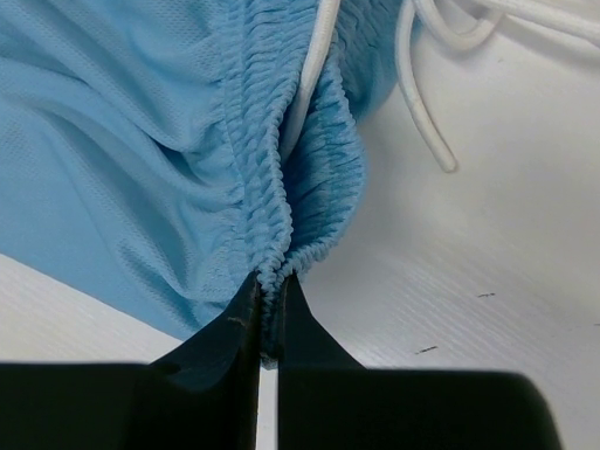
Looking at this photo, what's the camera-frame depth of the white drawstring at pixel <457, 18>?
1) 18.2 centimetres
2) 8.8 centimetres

1) 18.2 centimetres

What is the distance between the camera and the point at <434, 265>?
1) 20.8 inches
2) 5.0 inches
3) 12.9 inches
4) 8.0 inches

4) 8.0 inches

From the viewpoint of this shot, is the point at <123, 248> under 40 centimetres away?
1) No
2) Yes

2) Yes

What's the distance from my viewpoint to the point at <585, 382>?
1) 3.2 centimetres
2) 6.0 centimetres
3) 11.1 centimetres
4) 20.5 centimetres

4) 20.5 centimetres

